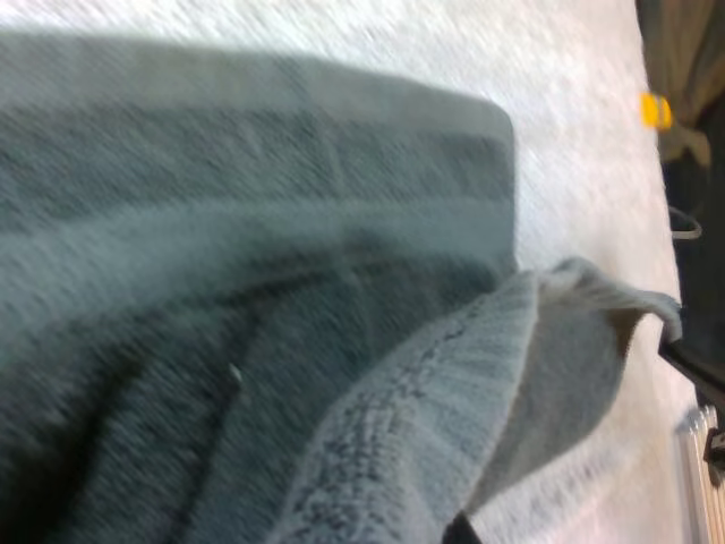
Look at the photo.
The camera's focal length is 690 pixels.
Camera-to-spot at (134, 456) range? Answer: 10.4 cm.
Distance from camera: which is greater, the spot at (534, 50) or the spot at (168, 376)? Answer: The spot at (534, 50).
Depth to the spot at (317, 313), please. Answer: 13.8 cm.
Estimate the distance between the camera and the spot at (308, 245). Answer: 20.8 cm.
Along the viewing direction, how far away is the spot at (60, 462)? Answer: 9.5 cm.
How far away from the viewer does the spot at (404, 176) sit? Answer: 25.3 cm.
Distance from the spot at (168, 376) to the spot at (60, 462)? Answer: 2.0 cm.
